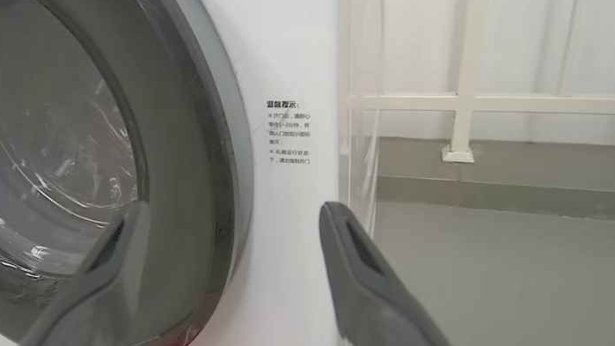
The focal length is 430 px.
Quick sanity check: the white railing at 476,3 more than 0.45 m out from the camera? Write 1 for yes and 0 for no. 1
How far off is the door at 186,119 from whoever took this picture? 0.265 m
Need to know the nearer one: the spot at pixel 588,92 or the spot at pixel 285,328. The spot at pixel 285,328
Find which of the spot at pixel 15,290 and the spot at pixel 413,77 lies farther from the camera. The spot at pixel 413,77
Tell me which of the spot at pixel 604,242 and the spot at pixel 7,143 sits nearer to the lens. The spot at pixel 7,143
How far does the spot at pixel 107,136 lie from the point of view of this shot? 0.380 m
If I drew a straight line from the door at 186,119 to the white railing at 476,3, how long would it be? 0.893 m
